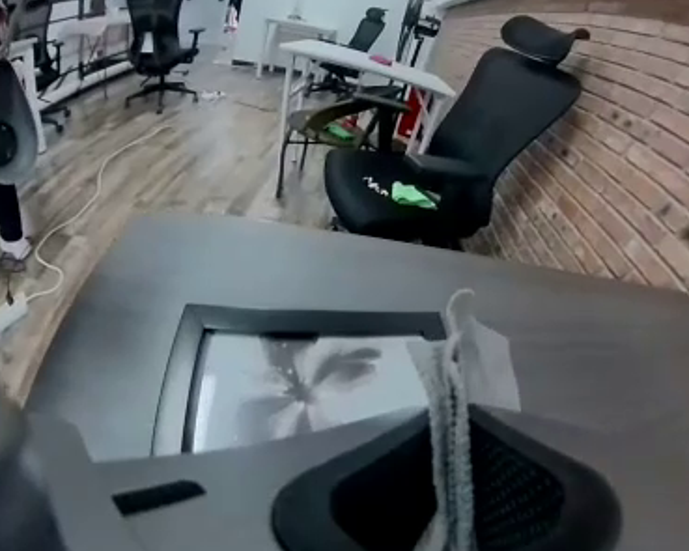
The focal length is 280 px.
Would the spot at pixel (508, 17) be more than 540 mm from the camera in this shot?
Yes
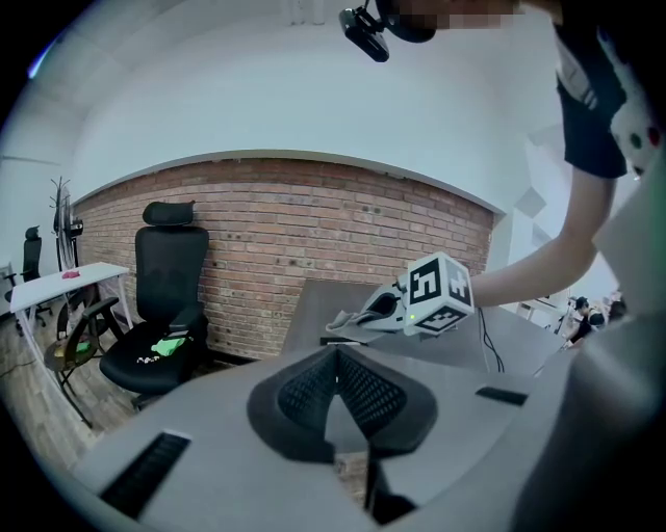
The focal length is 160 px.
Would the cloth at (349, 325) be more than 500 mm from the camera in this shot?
No
